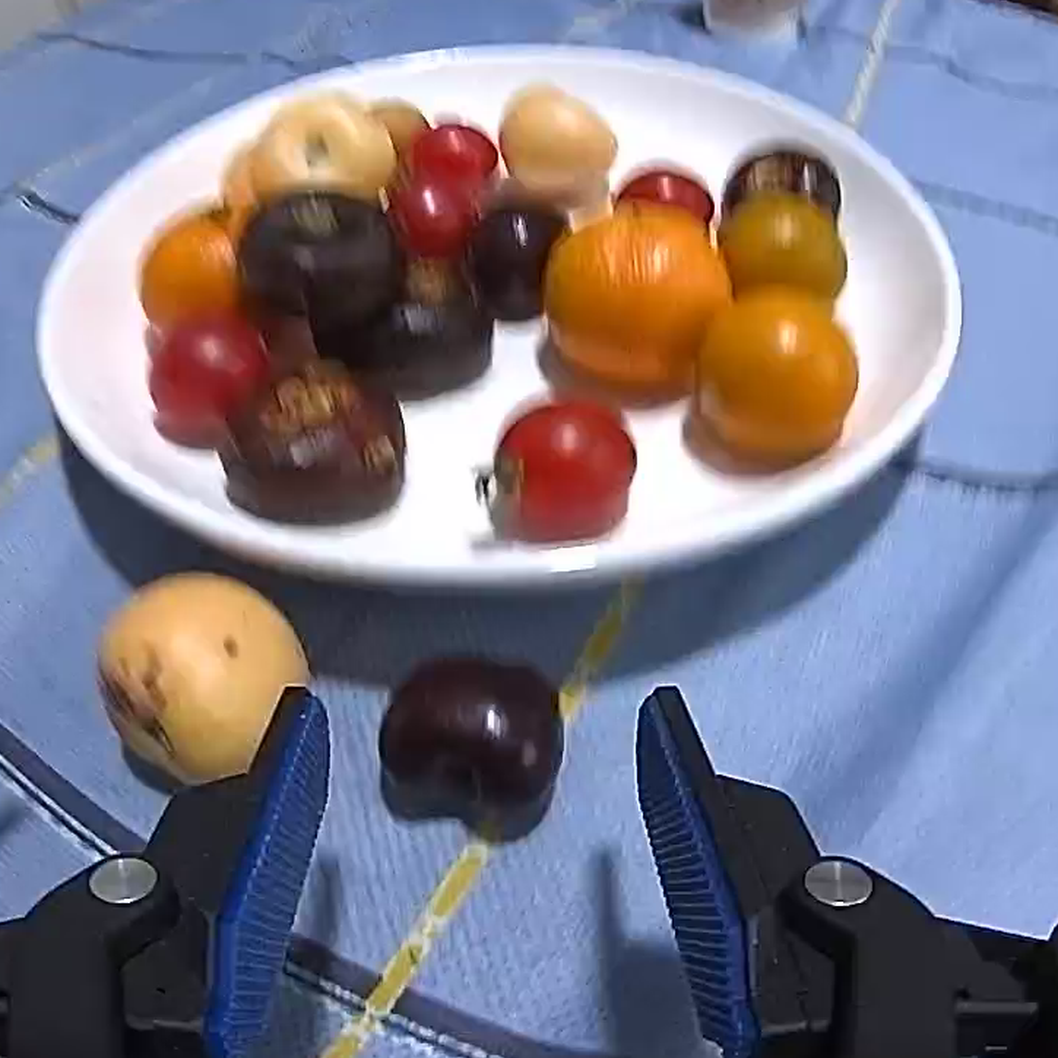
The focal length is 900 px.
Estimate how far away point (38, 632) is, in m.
0.196
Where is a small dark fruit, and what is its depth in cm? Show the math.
Pixel: (314, 447)
Edges: (224, 441), (404, 441)
Size in the image = 404 − 224 = 180 px
Physical size ≈ 4.0 cm
Distance from the camera = focal length × physical size ÷ size in the image = 900 × 4.0 ÷ 180 = 20.0 cm
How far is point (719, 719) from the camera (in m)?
0.174
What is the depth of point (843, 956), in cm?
6.9
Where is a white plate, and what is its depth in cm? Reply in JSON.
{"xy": [671, 111], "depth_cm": 31.0}
